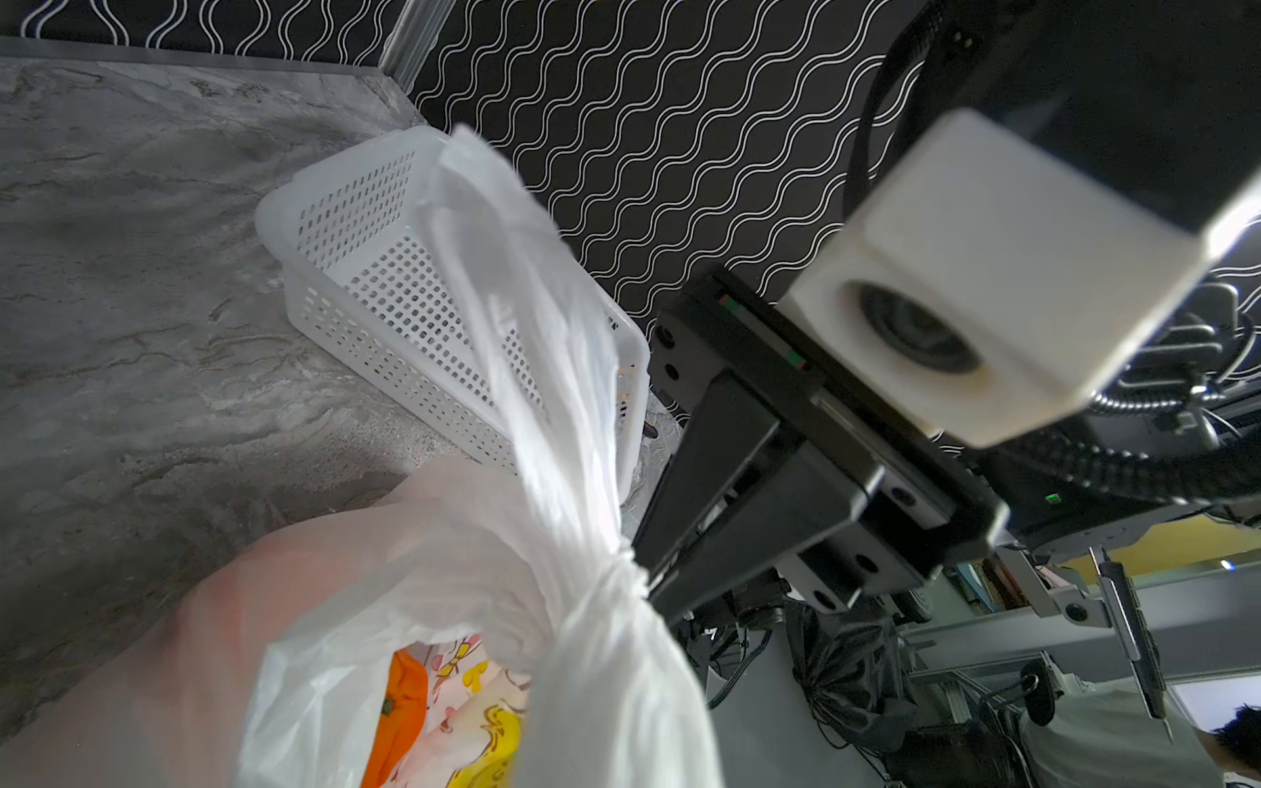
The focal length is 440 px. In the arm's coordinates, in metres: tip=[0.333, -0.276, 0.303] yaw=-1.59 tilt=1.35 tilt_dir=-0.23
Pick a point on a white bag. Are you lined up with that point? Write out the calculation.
White bag: at (260, 704)
Going straight down, the gripper lands at: (519, 662)
Offset right in the image: about -0.043 m
Offset up in the image: about -0.006 m
Image right, in the arm's axes = (cos(yaw), sin(yaw)) = (cos(-1.59), sin(-1.59)) = (-0.019, -1.000)
Image up, in the arm's axes = (-sin(yaw), cos(yaw)) = (1.000, -0.019)
Move = offset right * image right + offset up * image up = -0.043 * (-0.019, -1.000) + (-0.006) * (1.000, -0.019) = (-0.005, 0.043) m
New position = tip + move = (0.333, -0.276) + (-0.005, 0.043) = (0.328, -0.233) m
Distance to move = sqrt((-0.005)^2 + 0.043^2) = 0.043 m
Lined up (within 0.02 m)? 0.043 >= 0.02, so no
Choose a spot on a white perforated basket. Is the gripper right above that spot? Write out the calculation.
White perforated basket: at (339, 228)
Going straight down, the gripper lands at: (519, 662)
Offset right in the image: about -0.122 m
Offset up in the image: about 0.315 m
Image right, in the arm's axes = (cos(yaw), sin(yaw)) = (cos(-1.59), sin(-1.59)) = (-0.019, -1.000)
Image up, in the arm's axes = (-sin(yaw), cos(yaw)) = (1.000, -0.019)
Move = offset right * image right + offset up * image up = -0.122 * (-0.019, -1.000) + 0.315 * (1.000, -0.019) = (0.317, 0.116) m
New position = tip + move = (0.333, -0.276) + (0.317, 0.116) = (0.650, -0.160) m
Distance to move = sqrt(0.317^2 + 0.116^2) = 0.338 m
Lined up (within 0.02 m)? 0.338 >= 0.02, so no
